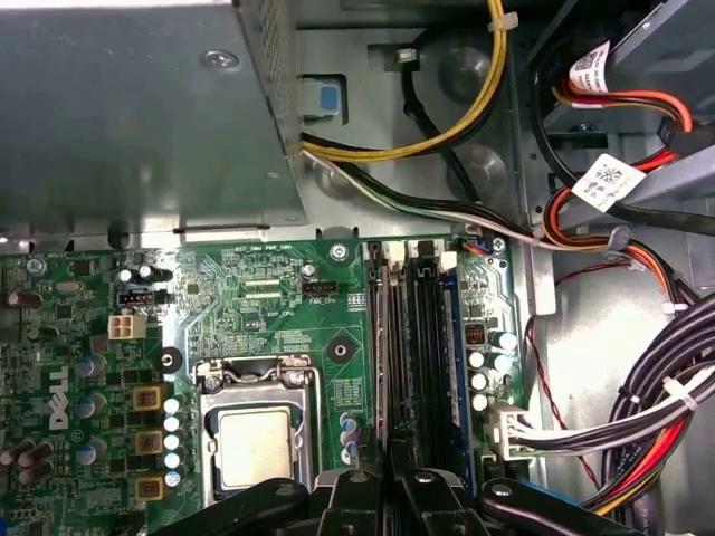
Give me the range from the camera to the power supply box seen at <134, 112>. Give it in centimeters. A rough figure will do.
Around 9 cm.
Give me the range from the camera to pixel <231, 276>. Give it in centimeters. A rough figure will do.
Around 20 cm.
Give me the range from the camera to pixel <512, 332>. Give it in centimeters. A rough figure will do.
Around 20 cm.
